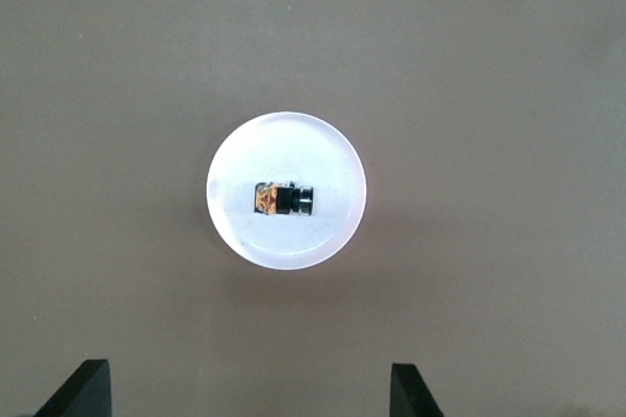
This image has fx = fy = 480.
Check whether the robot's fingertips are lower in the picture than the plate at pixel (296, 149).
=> Yes.
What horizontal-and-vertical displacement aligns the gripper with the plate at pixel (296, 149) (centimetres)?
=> Go 2.6 centimeters to the right and 7.4 centimeters up.
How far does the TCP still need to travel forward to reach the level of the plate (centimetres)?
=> Looks like 40.3 centimeters.
